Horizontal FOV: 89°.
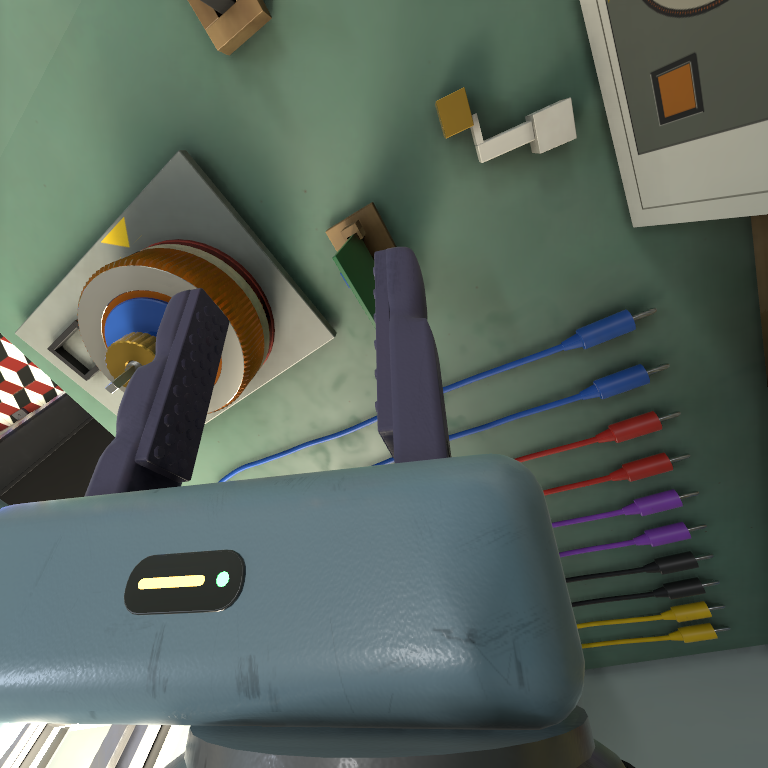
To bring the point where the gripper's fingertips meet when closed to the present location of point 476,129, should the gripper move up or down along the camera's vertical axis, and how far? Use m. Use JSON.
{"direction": "up", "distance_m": 0.084}

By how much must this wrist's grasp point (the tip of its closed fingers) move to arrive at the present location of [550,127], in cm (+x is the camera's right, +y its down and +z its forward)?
(7.5, -8.1, 5.9)

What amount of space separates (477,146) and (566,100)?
0.129 ft

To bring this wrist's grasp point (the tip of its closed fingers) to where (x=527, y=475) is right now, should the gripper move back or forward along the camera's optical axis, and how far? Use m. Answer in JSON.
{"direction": "back", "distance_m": 0.058}

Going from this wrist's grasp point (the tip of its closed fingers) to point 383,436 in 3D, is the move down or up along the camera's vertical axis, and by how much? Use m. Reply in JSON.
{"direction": "down", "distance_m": 0.043}

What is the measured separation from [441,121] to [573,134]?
59 mm

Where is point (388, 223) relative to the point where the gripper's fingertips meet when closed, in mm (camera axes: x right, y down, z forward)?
(4, -56, 101)

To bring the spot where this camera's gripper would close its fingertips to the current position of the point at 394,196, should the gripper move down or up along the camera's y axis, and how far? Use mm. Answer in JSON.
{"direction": "up", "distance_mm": 67}

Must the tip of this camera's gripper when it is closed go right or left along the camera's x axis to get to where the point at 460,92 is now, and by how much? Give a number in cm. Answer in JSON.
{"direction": "right", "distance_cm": 3.5}

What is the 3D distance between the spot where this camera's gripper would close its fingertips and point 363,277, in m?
0.083

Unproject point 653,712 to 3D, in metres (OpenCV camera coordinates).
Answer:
(0.283, 0.345, 0.413)

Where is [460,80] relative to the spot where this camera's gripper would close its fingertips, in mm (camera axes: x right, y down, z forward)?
(37, -107, 66)

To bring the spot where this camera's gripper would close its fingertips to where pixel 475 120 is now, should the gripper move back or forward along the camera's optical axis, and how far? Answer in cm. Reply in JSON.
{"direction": "forward", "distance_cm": 6.3}

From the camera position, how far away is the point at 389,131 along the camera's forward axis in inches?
7.60

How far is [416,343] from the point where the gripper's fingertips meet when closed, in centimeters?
3.7

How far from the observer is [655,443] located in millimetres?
277

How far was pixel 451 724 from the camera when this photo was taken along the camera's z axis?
0.149 feet

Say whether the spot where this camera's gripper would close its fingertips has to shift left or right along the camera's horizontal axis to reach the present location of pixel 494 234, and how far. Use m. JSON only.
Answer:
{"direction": "right", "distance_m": 0.062}

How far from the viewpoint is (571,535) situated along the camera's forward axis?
33.4cm
